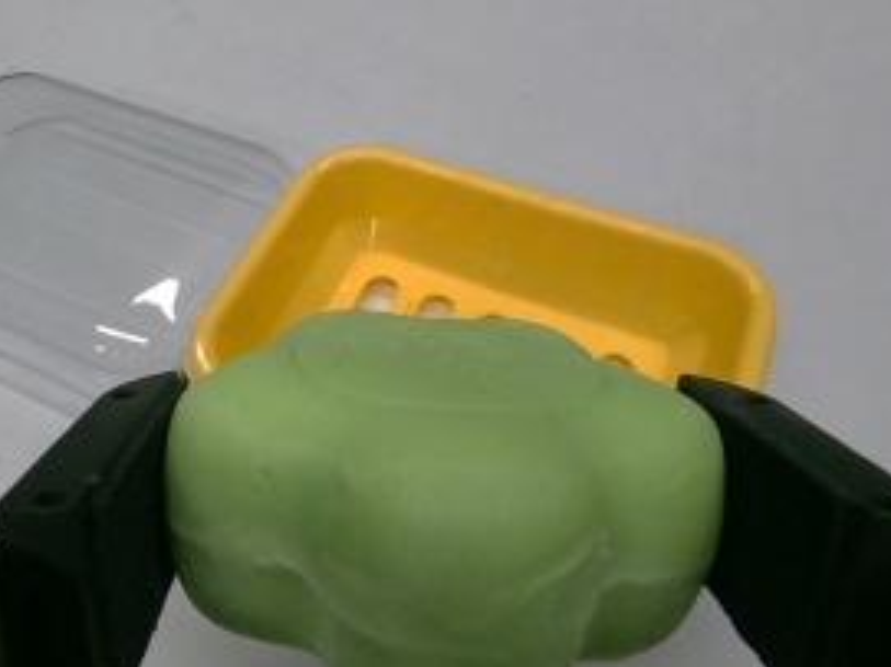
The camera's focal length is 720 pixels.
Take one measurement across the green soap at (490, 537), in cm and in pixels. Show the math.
True size ≈ 6.2 cm
Edges: (191, 388), (673, 629)
Apparent size = √((673 - 191)² + (629 - 388)²) = 539 px
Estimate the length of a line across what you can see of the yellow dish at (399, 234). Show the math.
True size ≈ 13.1 cm
Edges: (236, 261), (759, 271)
Apparent size = √((759 - 236)² + (271 - 261)²) = 523 px
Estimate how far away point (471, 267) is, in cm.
20.8
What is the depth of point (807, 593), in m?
0.072
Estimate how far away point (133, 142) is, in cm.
26.1
